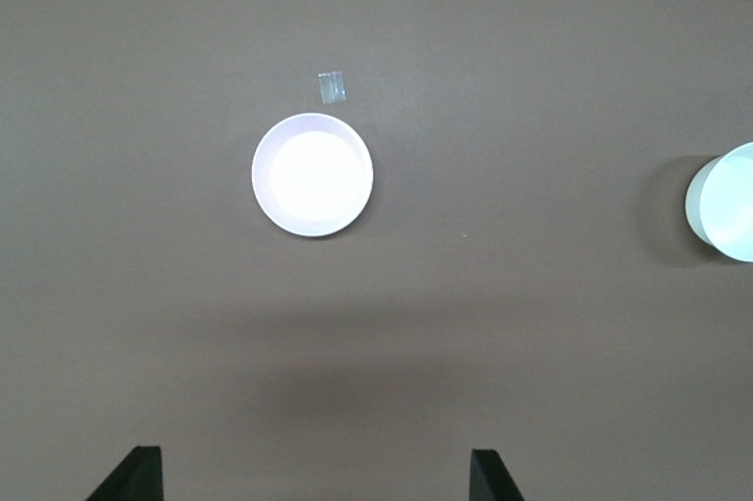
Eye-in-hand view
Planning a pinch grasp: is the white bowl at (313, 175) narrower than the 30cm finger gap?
Yep.
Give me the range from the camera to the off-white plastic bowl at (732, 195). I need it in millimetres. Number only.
538
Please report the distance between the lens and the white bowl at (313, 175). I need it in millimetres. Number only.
549
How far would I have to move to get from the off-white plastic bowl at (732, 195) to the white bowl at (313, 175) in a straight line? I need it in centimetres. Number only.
43.7
